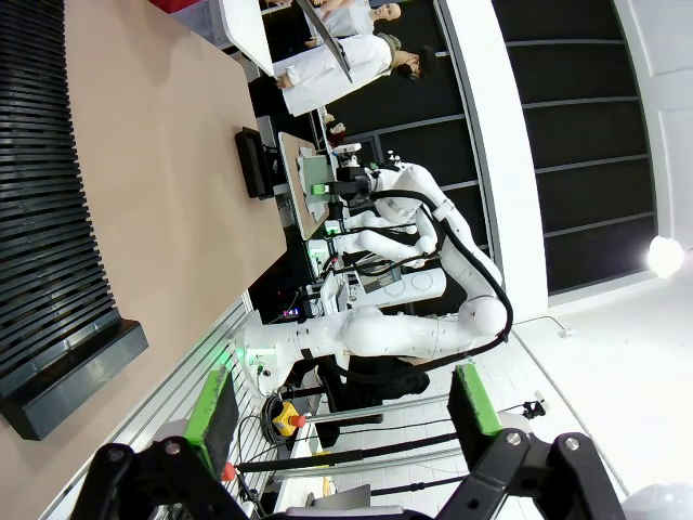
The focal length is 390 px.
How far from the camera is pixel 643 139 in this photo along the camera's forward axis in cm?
419.4

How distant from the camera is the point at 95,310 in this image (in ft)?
1.057

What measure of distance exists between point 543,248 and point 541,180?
0.884 meters

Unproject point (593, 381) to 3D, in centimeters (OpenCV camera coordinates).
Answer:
(238.0, 111.4, 313.8)

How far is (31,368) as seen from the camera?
226 mm

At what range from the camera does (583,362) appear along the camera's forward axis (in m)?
3.510

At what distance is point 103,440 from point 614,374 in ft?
13.410

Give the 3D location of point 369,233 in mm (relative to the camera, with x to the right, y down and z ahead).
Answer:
(129, -177, 2138)

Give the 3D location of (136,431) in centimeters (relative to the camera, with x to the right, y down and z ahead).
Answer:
(-34.8, 27.6, 54.8)

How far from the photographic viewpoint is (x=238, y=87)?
98.3 cm

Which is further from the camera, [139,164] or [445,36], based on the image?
[445,36]

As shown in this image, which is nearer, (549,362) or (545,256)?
(549,362)

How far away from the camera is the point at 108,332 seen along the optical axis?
32.7 cm

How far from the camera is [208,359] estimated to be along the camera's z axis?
0.859 meters

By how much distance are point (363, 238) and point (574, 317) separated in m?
3.749

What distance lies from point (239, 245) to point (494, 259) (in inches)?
182.79

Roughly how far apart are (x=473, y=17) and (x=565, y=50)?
130.3cm

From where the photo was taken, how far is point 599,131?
4252mm

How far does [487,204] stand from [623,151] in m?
2.205

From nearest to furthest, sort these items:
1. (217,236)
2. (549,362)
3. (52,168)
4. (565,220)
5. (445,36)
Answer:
(52,168), (217,236), (549,362), (445,36), (565,220)

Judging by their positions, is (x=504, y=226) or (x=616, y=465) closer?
(x=616, y=465)

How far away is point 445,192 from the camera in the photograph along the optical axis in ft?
15.930

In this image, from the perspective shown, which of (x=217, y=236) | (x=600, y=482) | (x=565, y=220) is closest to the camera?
(x=600, y=482)
